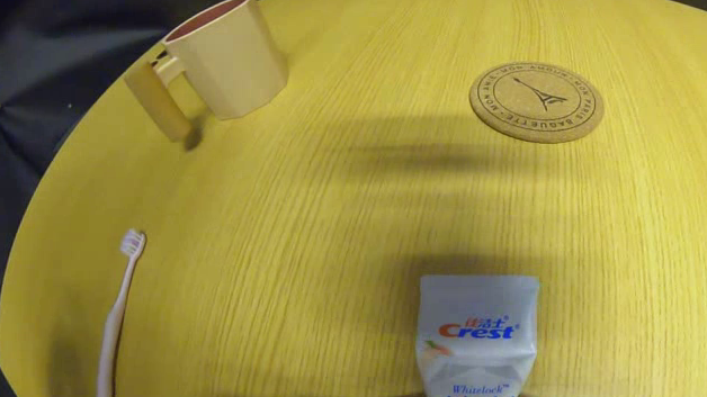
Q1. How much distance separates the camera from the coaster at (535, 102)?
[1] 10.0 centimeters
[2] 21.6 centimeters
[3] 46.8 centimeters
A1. [2]

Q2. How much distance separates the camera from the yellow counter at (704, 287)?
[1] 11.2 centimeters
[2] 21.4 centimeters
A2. [1]

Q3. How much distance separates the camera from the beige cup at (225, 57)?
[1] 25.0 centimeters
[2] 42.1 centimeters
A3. [1]

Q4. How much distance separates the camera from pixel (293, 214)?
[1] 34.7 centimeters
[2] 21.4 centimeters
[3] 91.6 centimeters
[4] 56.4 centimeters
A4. [2]

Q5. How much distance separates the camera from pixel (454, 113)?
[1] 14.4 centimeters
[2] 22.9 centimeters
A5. [2]

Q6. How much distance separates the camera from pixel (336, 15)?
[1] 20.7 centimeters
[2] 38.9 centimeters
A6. [2]

